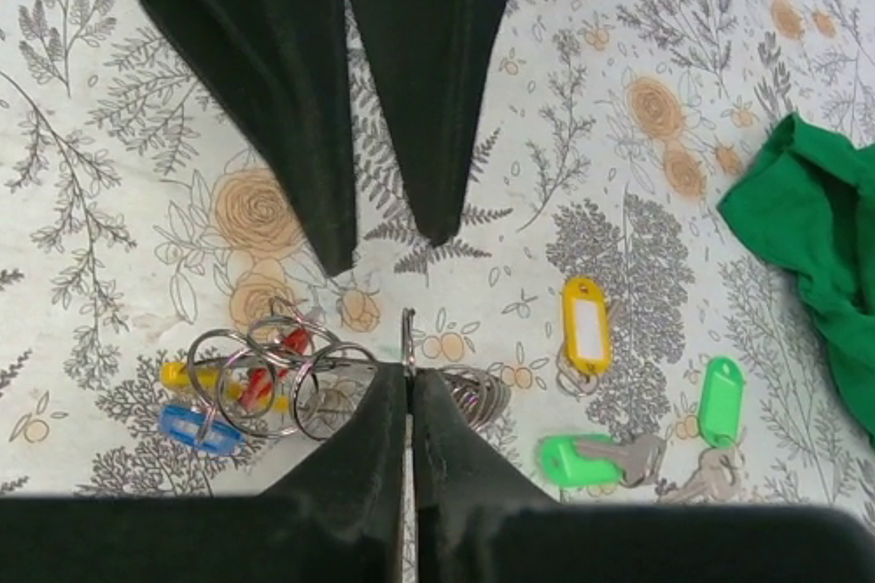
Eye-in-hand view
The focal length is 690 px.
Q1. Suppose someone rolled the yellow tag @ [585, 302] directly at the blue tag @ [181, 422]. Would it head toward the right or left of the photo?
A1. left

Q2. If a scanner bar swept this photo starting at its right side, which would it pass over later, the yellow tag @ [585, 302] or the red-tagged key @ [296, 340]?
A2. the red-tagged key

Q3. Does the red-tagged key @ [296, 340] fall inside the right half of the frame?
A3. no

